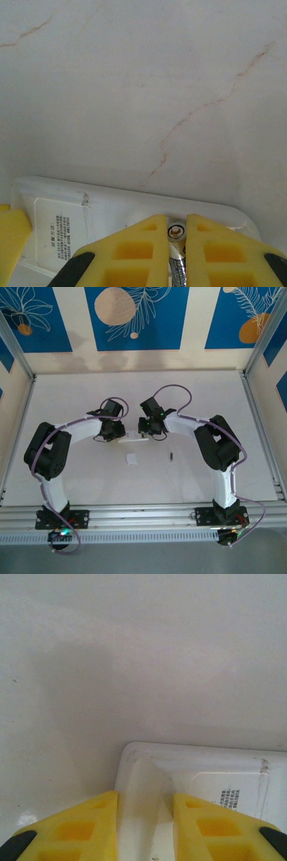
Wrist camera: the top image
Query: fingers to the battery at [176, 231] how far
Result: 0.3 cm
